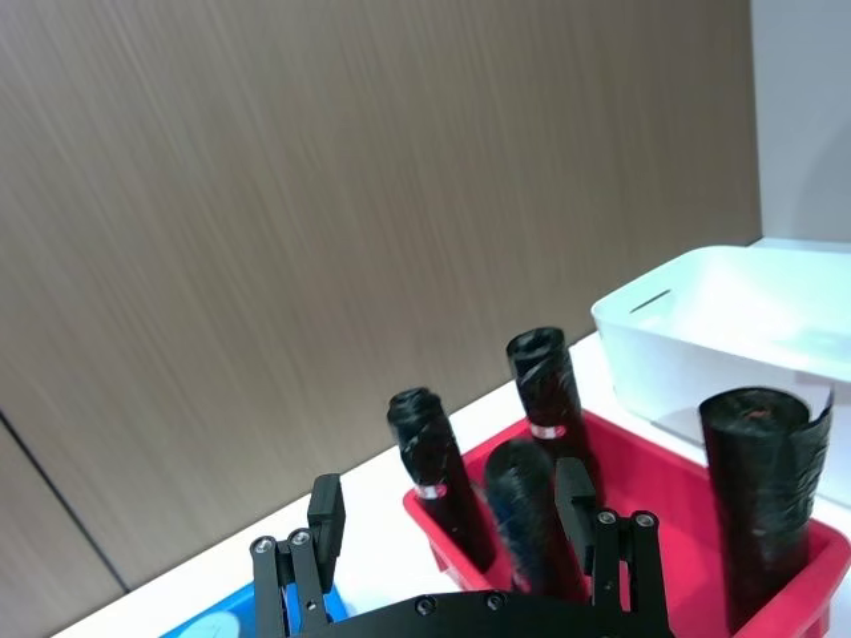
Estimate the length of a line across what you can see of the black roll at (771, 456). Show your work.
Real size ≈ 10.5 cm
Opposite edges: (762, 388), (788, 582)
Size in pixels = √((788 − 762)² + (582 − 388)²) = 196 px
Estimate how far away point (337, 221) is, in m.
0.546
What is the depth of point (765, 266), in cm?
55.0
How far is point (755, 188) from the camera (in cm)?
84.0
